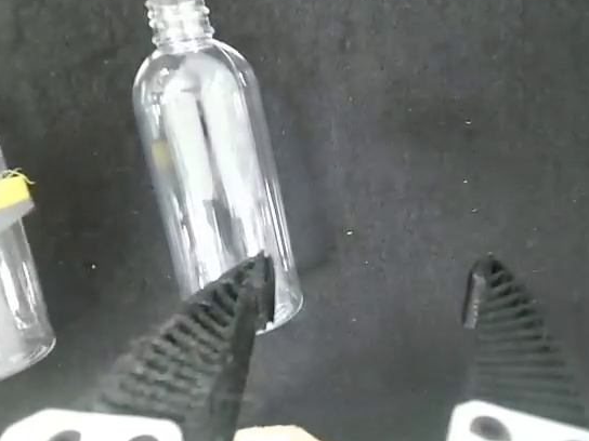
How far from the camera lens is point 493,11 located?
174 millimetres

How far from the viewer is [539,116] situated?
18.2 centimetres

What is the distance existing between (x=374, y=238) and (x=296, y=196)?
0.035m

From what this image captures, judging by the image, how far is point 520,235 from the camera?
193 mm

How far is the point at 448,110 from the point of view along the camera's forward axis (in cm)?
18.2

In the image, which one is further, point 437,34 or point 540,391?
point 437,34

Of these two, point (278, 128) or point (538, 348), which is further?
point (278, 128)

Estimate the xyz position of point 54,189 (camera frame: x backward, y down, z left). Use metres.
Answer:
(-0.191, -0.012, 0.092)

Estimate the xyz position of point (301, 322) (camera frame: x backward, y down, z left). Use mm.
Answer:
(-202, 42, -3)

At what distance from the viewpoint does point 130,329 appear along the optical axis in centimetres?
20.3

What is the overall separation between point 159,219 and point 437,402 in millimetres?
138

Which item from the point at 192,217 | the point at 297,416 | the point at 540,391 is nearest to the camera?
the point at 540,391

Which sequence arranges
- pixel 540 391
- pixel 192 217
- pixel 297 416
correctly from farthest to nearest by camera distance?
pixel 297 416 → pixel 192 217 → pixel 540 391

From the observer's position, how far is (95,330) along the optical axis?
0.204 m

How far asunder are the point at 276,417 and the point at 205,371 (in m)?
0.132

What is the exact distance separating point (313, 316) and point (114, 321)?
8.1 centimetres

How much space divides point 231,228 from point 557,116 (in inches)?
5.04

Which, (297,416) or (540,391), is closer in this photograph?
(540,391)

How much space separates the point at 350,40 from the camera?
0.579 ft

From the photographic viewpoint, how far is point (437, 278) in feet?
0.647

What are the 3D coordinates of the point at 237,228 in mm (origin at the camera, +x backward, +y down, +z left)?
(-156, 3, 18)

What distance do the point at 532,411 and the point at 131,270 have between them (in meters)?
0.156

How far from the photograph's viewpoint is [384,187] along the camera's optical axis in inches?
7.44
